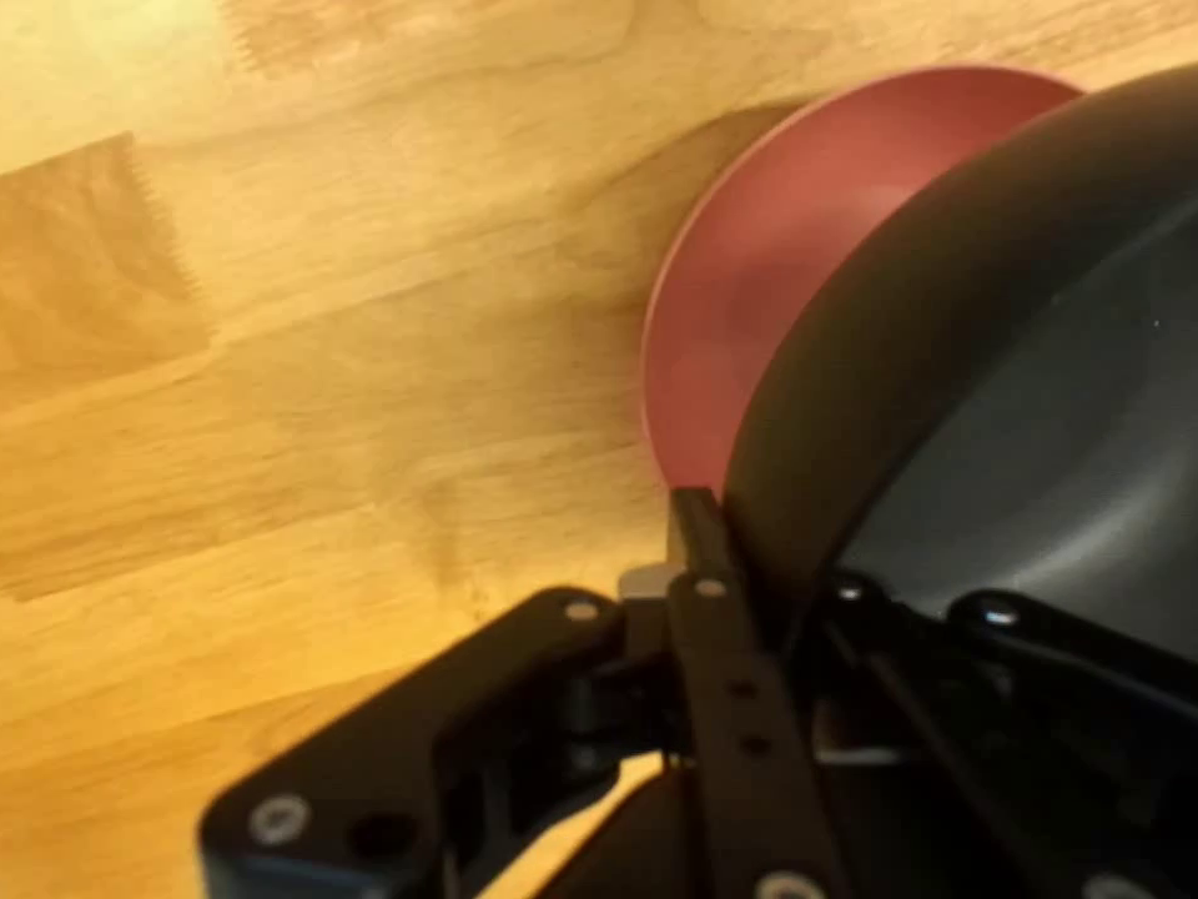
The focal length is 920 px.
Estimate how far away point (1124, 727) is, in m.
0.105
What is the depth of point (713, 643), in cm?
10.8
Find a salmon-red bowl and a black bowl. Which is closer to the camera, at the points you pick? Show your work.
Salmon-red bowl: at (753, 270), depth: about 32.5 cm
Black bowl: at (1139, 423), depth: about 19.9 cm
Comparison: 19.9 < 32.5
Answer: black bowl
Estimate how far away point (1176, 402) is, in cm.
19.6
